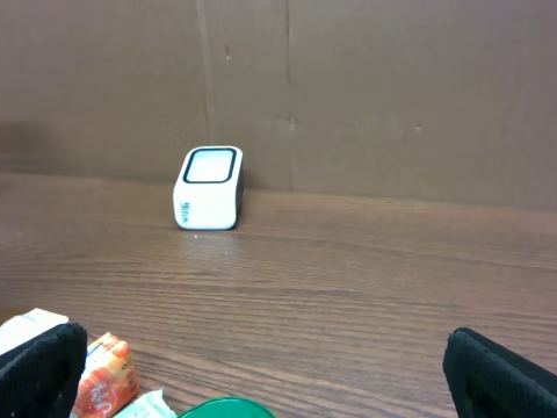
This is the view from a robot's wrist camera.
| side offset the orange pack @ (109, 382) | 11 centimetres left |
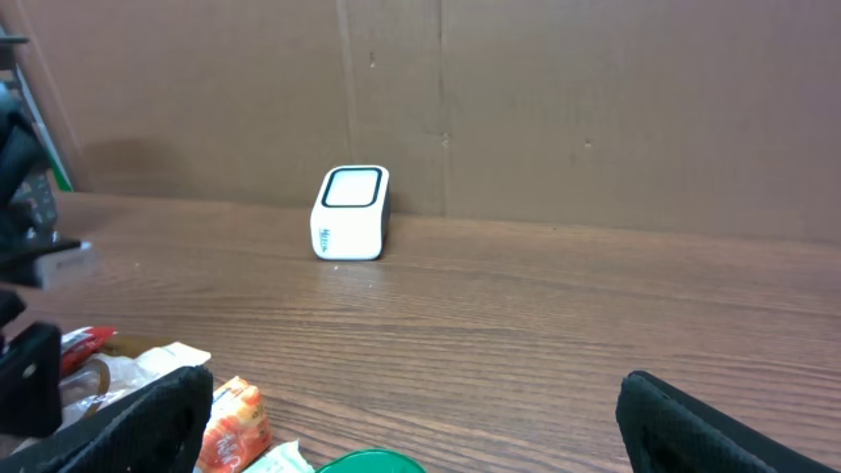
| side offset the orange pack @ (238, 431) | 11 centimetres left |
